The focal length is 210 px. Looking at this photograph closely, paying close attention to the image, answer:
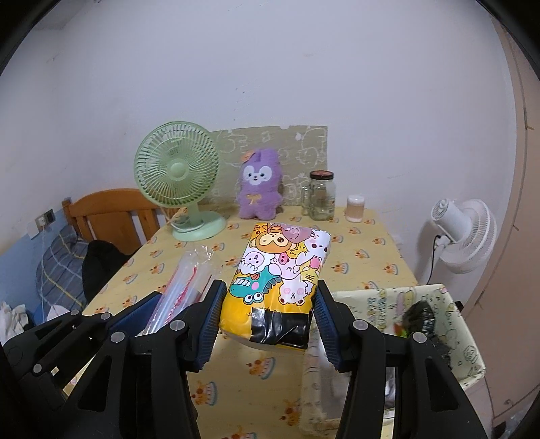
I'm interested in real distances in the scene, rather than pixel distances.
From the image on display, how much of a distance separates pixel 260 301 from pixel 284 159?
2.034 ft

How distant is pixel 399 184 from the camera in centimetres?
62.9

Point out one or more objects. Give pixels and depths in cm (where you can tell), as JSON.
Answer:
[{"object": "cartoon tissue pack", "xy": [276, 283], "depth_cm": 10.6}, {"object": "glass jar", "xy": [320, 195]}, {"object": "yellow tablecloth", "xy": [357, 256], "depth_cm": 44.2}, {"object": "white fan", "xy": [465, 233]}, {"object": "wooden headboard", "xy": [107, 209], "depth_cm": 79.8}, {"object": "small cup-like container", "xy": [354, 208], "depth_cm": 57.4}]

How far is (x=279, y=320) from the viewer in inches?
3.69

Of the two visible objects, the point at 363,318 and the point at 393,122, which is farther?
the point at 393,122

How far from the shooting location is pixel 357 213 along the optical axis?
1.903 ft

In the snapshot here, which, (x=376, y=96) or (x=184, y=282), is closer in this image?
(x=184, y=282)

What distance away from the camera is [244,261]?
11.9 cm

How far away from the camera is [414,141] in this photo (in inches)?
21.39

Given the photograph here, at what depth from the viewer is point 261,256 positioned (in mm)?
118

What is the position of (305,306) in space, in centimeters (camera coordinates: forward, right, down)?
(9.6, 1.8, 3.6)

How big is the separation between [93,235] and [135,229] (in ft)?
1.371

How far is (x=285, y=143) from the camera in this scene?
0.628 metres

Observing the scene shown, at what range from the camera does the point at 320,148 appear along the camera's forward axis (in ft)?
2.035

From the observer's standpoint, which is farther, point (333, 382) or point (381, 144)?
point (381, 144)

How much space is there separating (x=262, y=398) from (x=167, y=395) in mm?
223

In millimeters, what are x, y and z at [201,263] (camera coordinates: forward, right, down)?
(139, -47, 22)

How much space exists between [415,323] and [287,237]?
209mm
